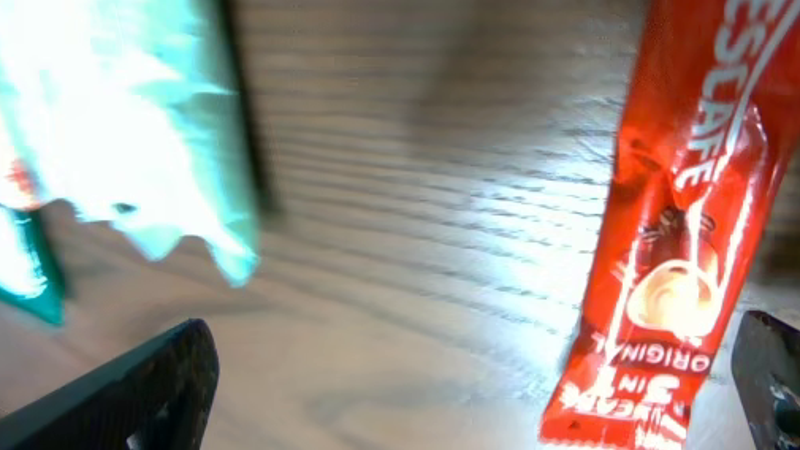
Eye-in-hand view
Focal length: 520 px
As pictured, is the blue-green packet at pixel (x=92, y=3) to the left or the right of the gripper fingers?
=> left
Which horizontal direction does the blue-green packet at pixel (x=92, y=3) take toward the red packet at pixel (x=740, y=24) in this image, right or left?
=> right
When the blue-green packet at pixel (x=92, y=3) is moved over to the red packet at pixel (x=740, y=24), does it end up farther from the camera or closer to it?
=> closer
